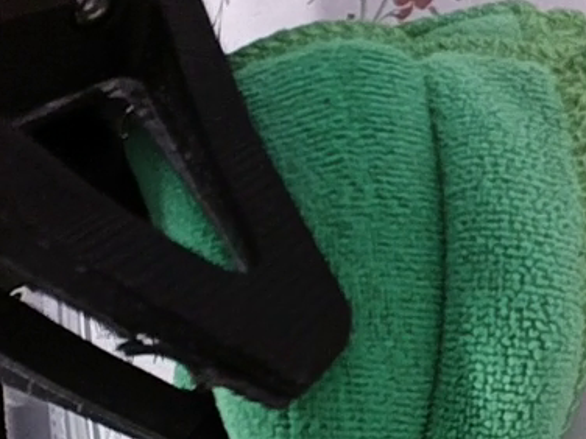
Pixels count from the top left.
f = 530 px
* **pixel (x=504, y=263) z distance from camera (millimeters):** 70
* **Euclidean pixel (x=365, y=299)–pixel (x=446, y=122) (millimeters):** 30
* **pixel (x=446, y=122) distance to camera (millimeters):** 79
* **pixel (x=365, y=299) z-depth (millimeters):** 71
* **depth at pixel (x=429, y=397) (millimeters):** 71
